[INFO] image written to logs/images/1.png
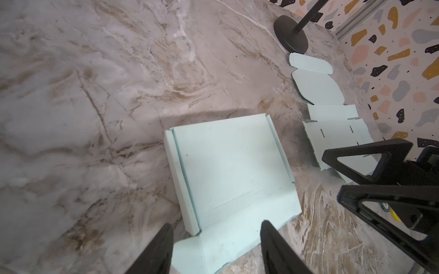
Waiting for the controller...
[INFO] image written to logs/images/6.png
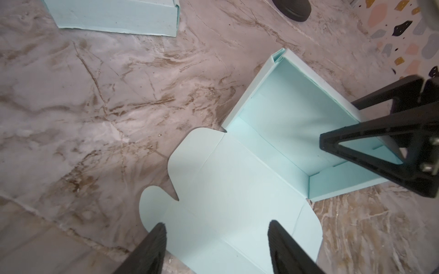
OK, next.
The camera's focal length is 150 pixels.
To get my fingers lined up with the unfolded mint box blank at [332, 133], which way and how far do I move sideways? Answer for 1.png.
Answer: right: 28.7 cm
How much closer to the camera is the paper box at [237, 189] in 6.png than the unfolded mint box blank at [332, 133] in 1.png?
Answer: 18.0 cm
